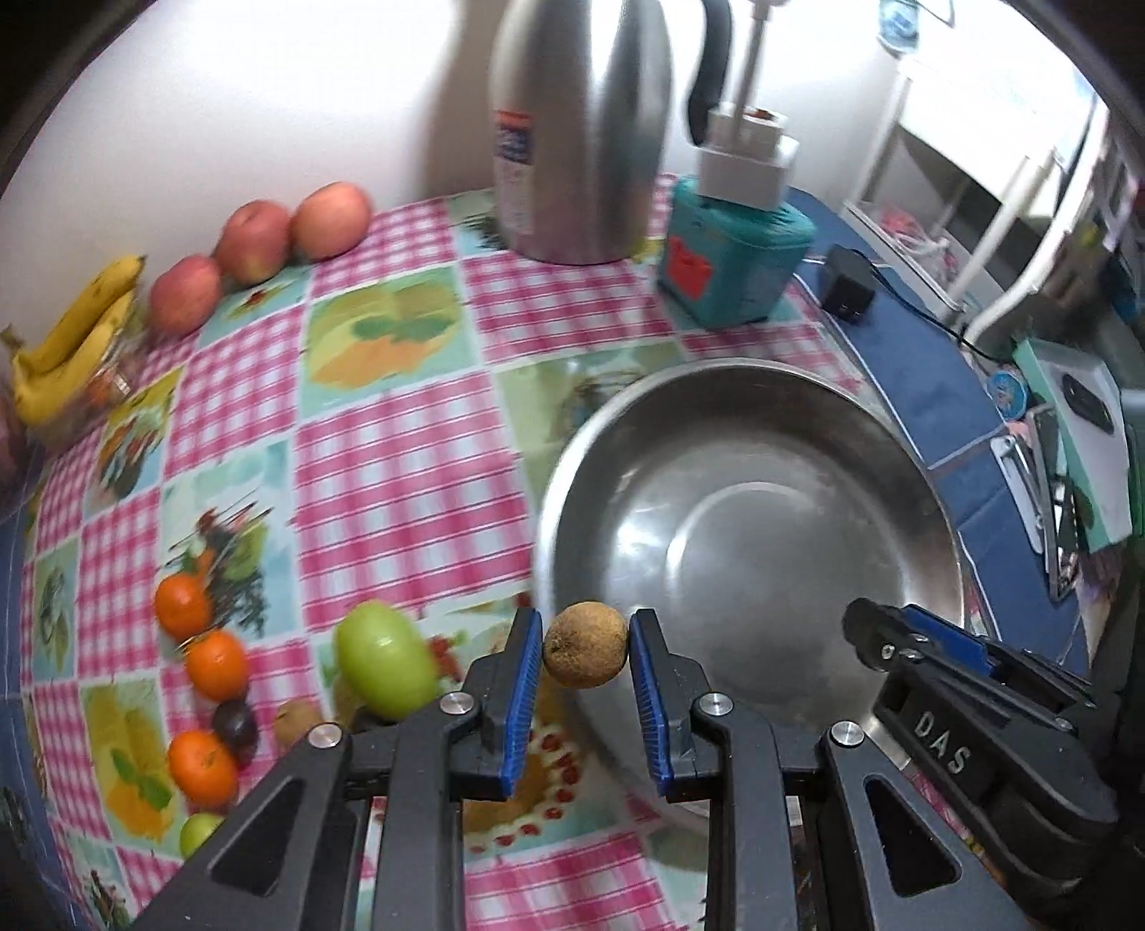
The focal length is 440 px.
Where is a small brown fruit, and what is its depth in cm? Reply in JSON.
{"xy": [585, 645], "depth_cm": 11.0}
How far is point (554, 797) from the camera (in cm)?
15.6
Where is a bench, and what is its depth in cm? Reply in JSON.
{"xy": [401, 457], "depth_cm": 21.4}
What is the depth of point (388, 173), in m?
0.291
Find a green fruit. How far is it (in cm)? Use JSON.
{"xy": [386, 659], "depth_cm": 14.3}
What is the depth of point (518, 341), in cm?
24.9
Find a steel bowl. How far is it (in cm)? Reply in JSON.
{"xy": [751, 457], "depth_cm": 22.7}
